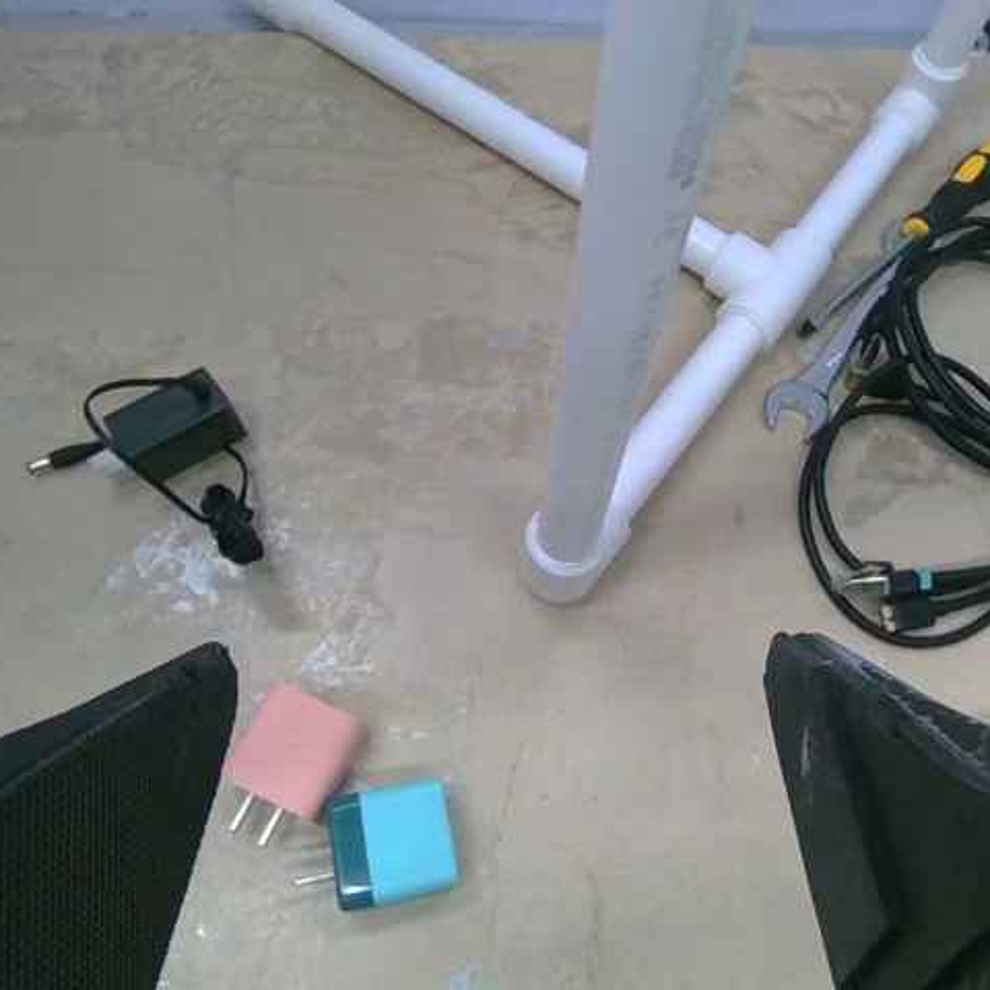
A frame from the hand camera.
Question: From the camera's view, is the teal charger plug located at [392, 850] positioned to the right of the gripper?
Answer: Nope.

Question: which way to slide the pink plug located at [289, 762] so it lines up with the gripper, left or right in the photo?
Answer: Right.

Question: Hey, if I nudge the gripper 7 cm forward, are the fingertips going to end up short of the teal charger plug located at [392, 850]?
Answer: Nope.

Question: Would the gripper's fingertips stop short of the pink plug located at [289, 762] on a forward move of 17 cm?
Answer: Nope.

